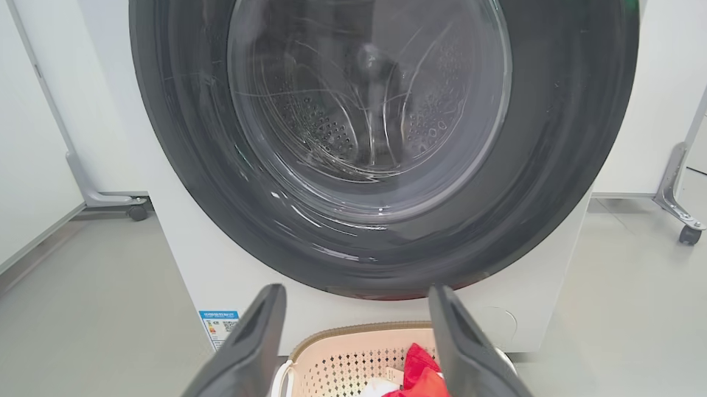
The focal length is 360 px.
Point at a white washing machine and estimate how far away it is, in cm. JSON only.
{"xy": [372, 118], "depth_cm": 45.3}
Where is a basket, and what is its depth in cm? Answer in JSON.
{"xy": [343, 356], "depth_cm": 52.4}
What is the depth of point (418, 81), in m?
0.414
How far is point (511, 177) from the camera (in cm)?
39.8
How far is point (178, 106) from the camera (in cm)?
38.8
